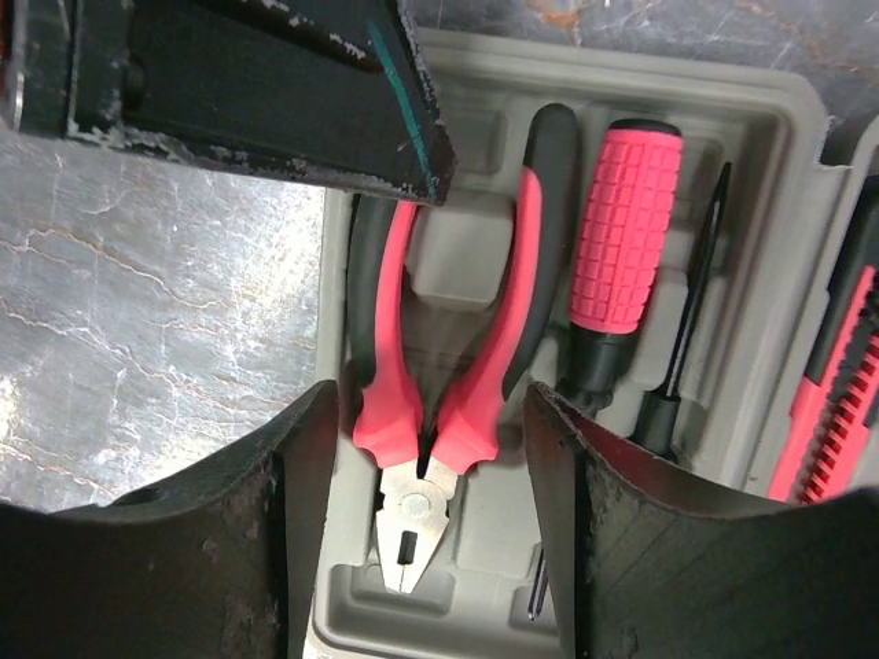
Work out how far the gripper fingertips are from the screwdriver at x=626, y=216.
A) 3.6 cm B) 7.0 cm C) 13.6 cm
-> B
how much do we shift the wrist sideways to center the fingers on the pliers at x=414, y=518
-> left 0.5 cm
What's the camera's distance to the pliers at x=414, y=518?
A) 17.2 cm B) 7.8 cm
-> A
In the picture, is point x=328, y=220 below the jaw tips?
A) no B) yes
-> A
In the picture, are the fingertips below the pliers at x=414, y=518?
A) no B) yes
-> A
